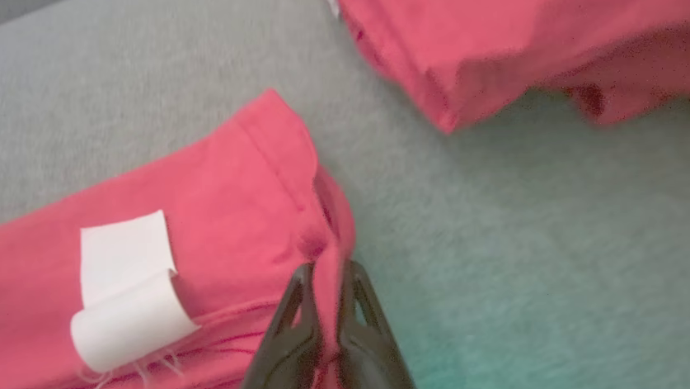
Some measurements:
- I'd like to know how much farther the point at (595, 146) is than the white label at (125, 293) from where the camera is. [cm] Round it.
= 4
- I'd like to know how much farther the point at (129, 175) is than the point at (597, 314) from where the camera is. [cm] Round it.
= 3
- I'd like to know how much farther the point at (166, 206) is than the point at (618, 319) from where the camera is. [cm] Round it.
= 2
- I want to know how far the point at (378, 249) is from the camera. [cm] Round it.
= 13
